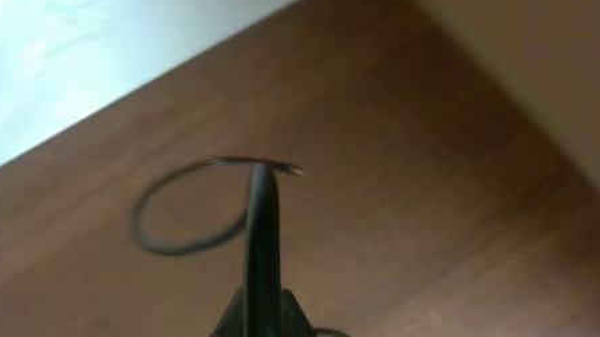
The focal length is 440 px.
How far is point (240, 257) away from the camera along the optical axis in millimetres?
516

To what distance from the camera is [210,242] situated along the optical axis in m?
0.52

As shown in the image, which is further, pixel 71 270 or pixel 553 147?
pixel 553 147

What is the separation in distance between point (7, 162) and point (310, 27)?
1.520 ft

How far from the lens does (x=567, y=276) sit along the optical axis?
1.642ft

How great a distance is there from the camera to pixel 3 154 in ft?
1.81

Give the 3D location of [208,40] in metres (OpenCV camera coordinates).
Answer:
(-0.132, -0.183, 0.606)

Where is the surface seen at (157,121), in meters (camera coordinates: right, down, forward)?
(-0.195, -0.065, 0.579)

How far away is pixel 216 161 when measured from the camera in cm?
55.7

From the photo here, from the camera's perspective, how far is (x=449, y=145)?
556 millimetres

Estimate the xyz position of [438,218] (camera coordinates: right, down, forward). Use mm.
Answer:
(161, 58, 525)

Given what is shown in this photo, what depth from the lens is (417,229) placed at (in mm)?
522

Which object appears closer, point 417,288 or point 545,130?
point 417,288

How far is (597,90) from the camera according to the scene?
465 mm

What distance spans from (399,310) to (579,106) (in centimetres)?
30.0

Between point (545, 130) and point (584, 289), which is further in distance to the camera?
point (545, 130)

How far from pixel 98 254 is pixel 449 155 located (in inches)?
17.68

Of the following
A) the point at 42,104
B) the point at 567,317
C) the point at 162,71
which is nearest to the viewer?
the point at 567,317

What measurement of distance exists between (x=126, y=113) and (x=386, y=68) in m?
0.36

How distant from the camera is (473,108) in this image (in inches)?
22.51

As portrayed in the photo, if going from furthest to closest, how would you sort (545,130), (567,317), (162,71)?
(162,71) → (545,130) → (567,317)

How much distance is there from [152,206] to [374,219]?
0.901ft

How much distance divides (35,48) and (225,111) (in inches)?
9.34
